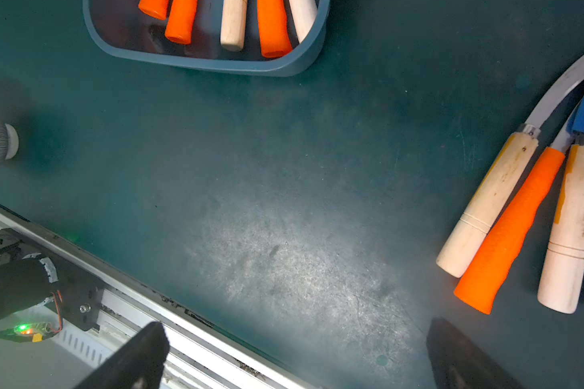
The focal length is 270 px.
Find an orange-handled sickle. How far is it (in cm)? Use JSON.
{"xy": [484, 277], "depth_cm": 23.4}
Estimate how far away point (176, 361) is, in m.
0.339
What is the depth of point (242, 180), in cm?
30.8
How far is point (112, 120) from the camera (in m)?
0.352
